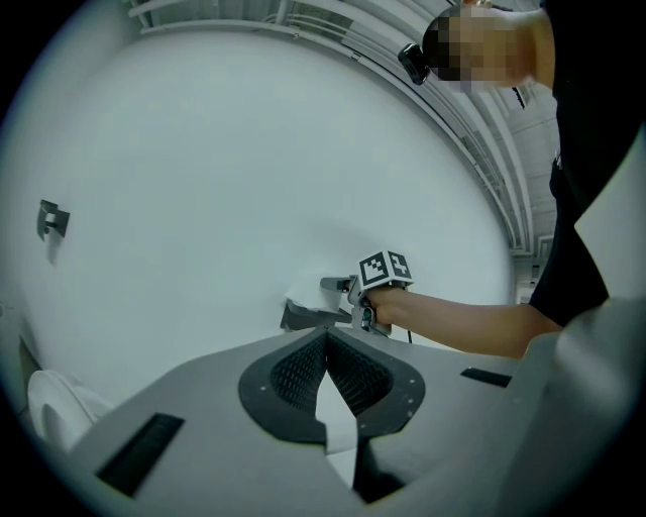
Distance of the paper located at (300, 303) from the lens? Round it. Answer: 36 cm from the camera.
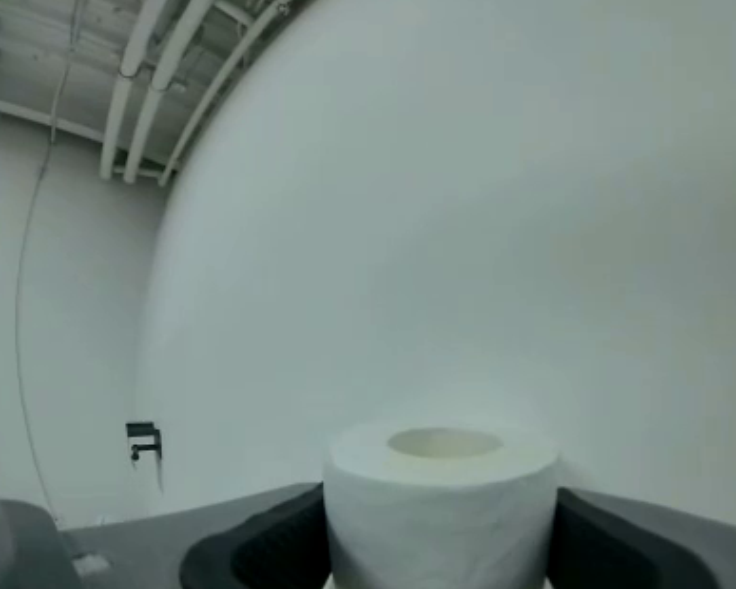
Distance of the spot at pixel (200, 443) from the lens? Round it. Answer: 44 cm from the camera.
